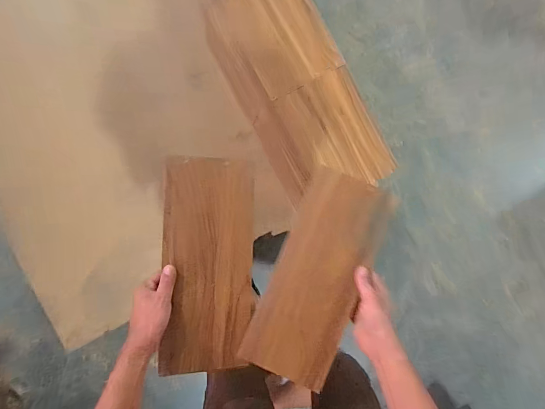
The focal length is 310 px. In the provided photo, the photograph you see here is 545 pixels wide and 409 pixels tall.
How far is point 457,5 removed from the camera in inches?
53.95

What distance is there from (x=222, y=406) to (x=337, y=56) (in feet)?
2.996

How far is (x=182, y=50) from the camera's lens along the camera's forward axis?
3.824 feet

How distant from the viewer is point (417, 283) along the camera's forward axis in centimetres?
133.3

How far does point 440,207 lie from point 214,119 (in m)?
1.036

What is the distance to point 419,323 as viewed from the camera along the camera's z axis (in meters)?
1.328

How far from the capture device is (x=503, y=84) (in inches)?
58.10

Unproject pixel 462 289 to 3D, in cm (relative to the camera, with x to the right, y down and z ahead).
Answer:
(84.3, 37.4, 135.1)

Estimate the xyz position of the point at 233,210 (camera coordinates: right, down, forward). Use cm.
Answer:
(-6.6, 1.0, 52.2)

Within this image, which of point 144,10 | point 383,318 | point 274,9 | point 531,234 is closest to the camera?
point 383,318

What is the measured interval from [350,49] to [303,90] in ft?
2.102

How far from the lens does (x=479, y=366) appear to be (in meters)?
1.315

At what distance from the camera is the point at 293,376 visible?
1.648 feet

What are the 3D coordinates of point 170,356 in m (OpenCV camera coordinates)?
(-0.162, 0.243, 0.499)

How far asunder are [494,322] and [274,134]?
1291mm

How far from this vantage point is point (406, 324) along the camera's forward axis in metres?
1.317

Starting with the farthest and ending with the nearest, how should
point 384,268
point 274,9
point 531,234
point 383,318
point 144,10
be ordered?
1. point 531,234
2. point 384,268
3. point 144,10
4. point 274,9
5. point 383,318

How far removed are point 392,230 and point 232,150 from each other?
0.750m

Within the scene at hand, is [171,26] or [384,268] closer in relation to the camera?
[171,26]

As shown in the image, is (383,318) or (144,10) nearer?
(383,318)

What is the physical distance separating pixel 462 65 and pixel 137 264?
154.9 cm

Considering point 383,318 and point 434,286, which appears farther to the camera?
point 434,286

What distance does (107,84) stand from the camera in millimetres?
1072
